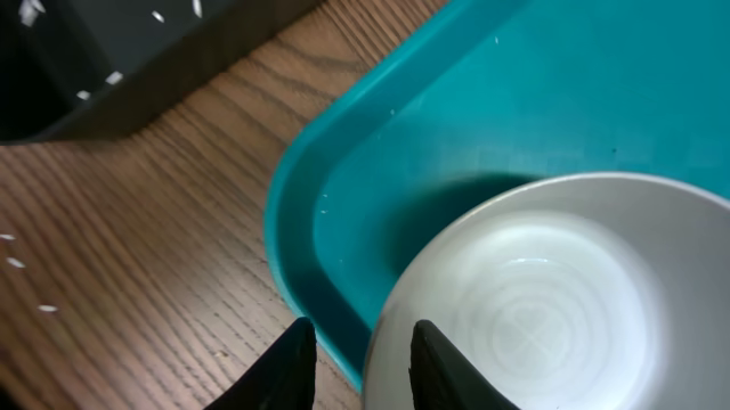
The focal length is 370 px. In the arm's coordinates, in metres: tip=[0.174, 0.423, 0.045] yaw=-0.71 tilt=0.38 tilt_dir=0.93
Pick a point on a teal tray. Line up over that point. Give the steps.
Teal tray: at (538, 89)
Where the gripper would land: (365, 285)
Offset right in the image ≈ 0.065 m
Offset up in the image ≈ 0.076 m
Image right, in the arm's axes = (cos(yaw), sin(yaw)) = (cos(-0.71), sin(-0.71)) = (0.758, -0.652)
Image up, in the arm's axes = (-sin(yaw), cos(yaw)) = (0.652, 0.758)
Move = offset right × image right + offset up × image up = 0.065 × (0.758, -0.652) + 0.076 × (0.652, 0.758) = (0.099, 0.015) m
Goal = tip + move = (0.174, 0.423) + (0.099, 0.015) = (0.273, 0.438) m
Length of the move = √(0.099² + 0.015²) = 0.100 m
Lined up before moving (within 0.02 m)? 0.100 ≥ 0.02, so no
